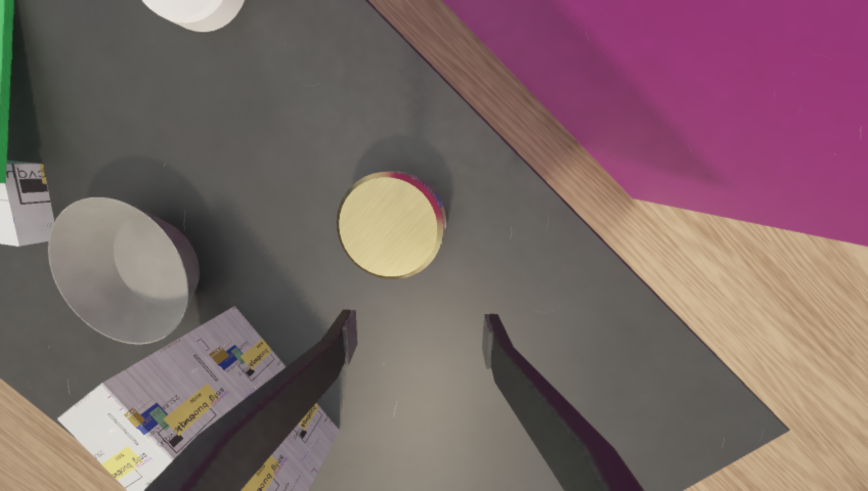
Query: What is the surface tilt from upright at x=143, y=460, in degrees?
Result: 90
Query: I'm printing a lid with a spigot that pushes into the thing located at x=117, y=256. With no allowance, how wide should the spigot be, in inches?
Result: 5.3
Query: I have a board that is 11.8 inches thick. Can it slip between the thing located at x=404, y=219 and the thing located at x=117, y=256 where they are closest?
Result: No
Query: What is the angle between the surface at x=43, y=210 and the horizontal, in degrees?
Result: 90
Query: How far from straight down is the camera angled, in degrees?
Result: 15
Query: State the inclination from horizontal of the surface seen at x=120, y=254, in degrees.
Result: 0
